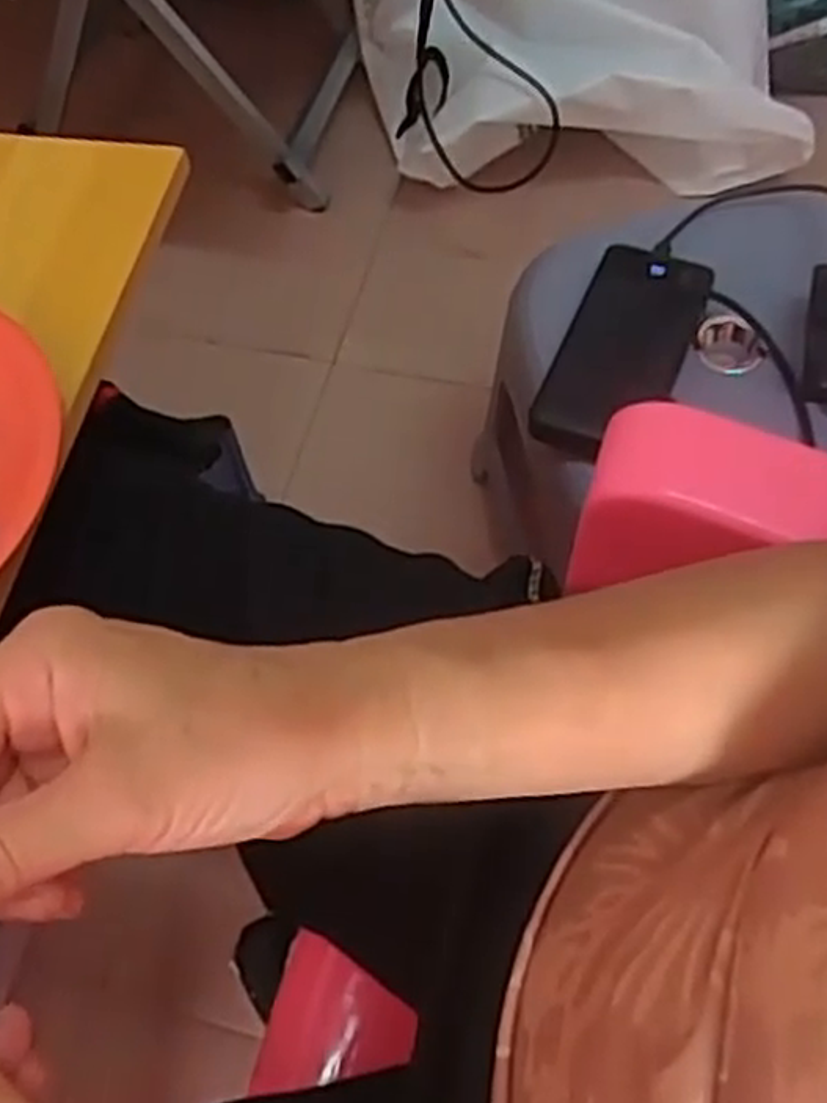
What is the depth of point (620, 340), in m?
0.711
